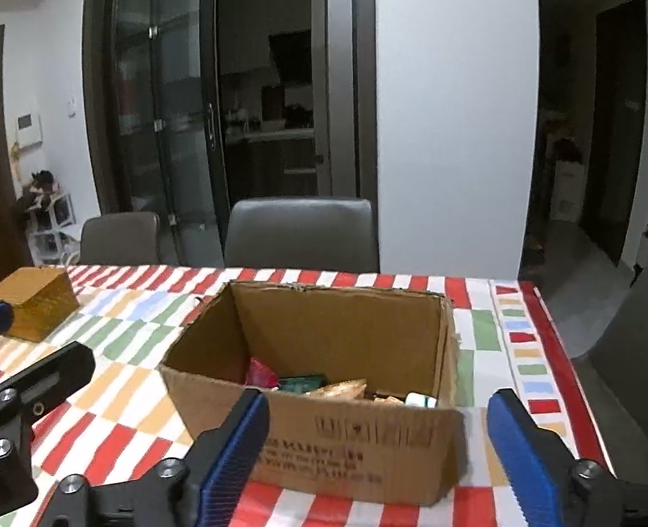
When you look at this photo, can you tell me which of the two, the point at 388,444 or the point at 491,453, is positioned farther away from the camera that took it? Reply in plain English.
The point at 491,453 is the farther one.
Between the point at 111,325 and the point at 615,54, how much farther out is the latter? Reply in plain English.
Roughly 1.32 m.
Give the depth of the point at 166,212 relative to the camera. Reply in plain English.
Looks like 1.84 m.
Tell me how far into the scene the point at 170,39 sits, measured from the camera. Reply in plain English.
Depth: 1.44 m.
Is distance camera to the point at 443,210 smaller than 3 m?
yep
